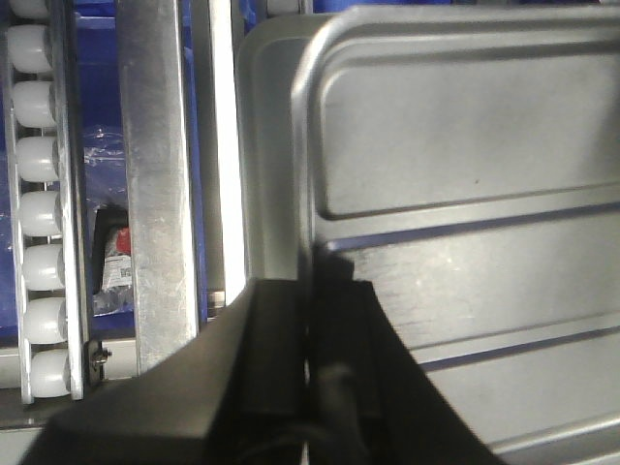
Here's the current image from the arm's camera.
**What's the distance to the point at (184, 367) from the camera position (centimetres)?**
7.4

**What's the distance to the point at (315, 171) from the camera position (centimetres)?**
12.2

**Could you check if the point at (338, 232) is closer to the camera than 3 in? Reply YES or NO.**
NO

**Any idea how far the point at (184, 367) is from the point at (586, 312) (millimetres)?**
139

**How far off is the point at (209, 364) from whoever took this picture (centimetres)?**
7.5

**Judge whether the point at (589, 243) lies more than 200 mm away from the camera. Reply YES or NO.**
NO

